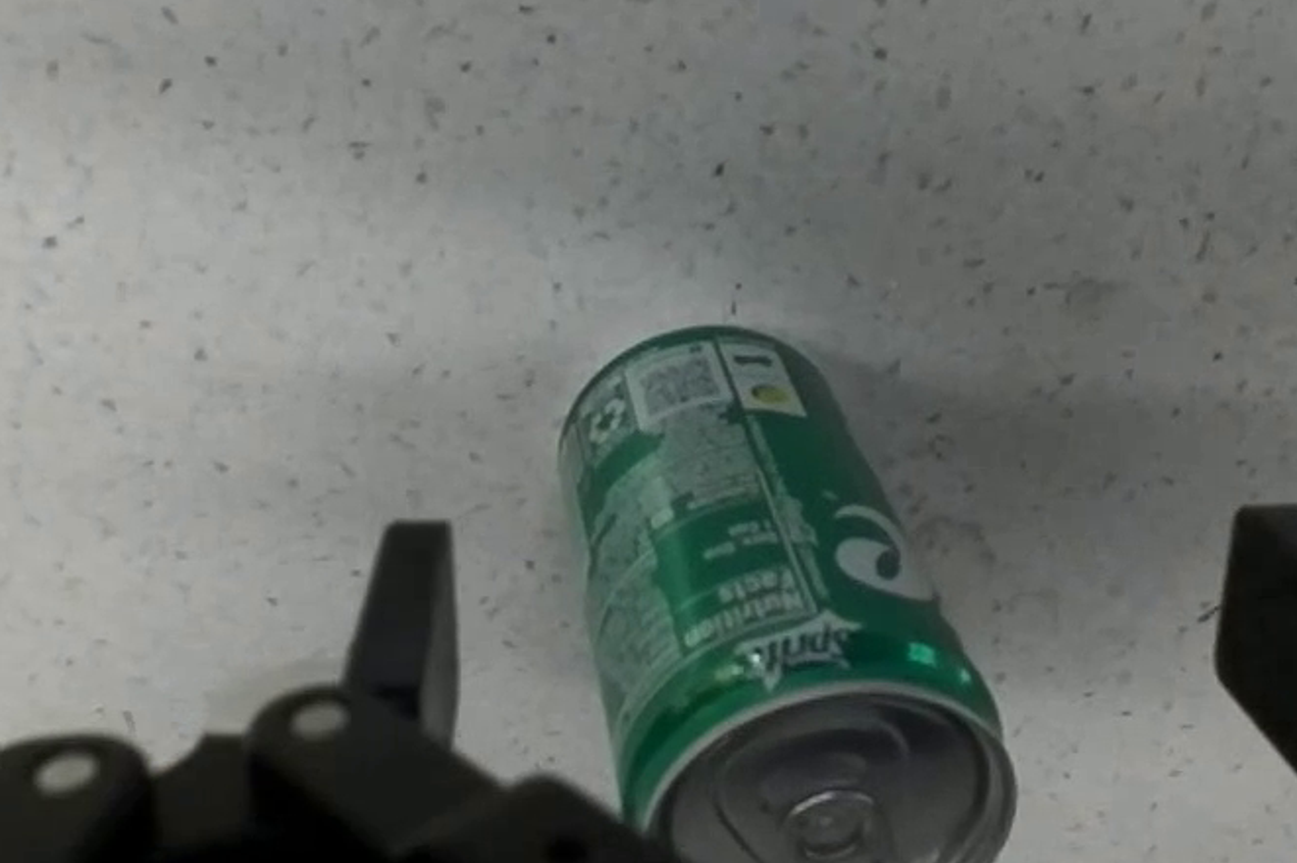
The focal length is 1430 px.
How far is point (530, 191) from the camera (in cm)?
25.8
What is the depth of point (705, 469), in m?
0.234
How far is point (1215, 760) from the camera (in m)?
0.360
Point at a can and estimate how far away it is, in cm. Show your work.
Position in the image: (762, 559)
Edge pixels: (591, 648), (929, 584)
Apparent size = √((929 − 591)² + (648 − 584)²) = 344 px
True size ≈ 5.3 cm
Distance = focal length × true size ÷ apparent size = 1430 × 5.3 ÷ 344 = 22.0 cm
